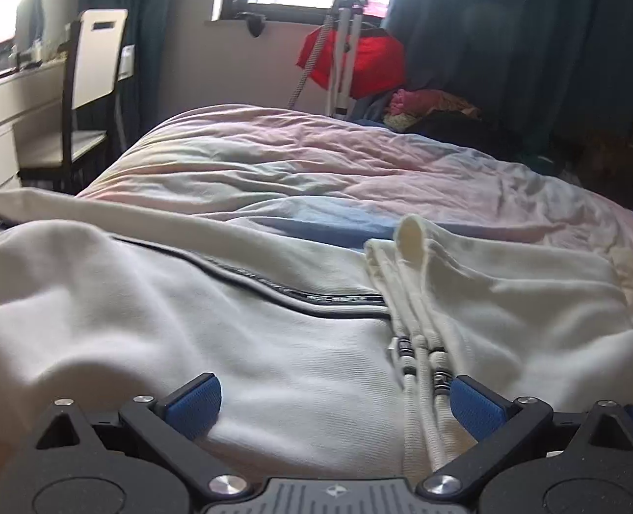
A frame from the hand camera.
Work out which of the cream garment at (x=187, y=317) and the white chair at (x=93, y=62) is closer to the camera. cream garment
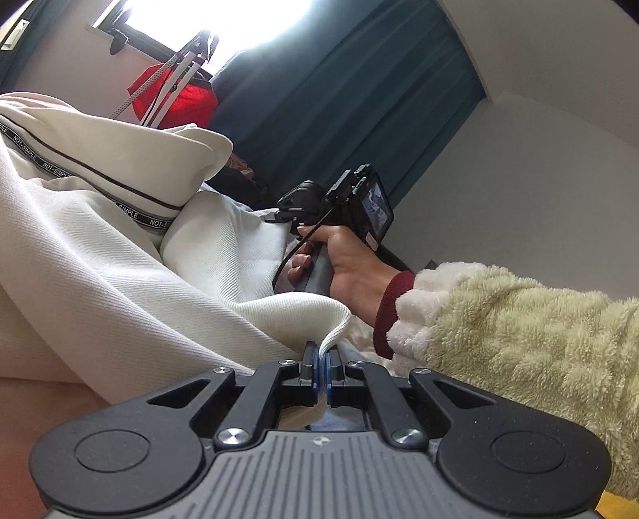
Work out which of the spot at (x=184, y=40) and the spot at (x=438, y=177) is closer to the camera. spot at (x=184, y=40)
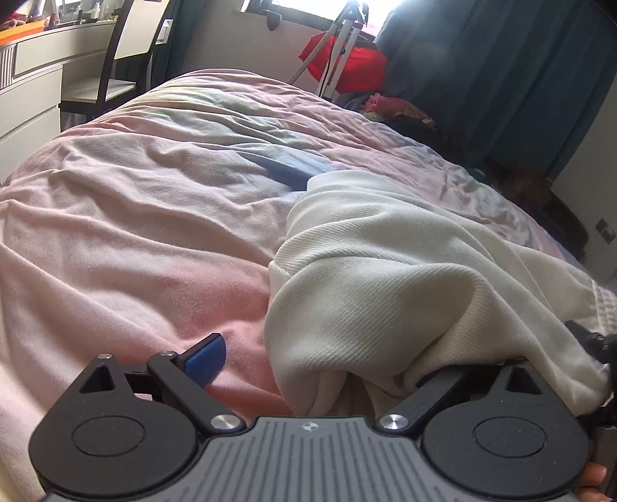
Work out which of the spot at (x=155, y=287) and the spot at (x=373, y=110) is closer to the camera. spot at (x=155, y=287)
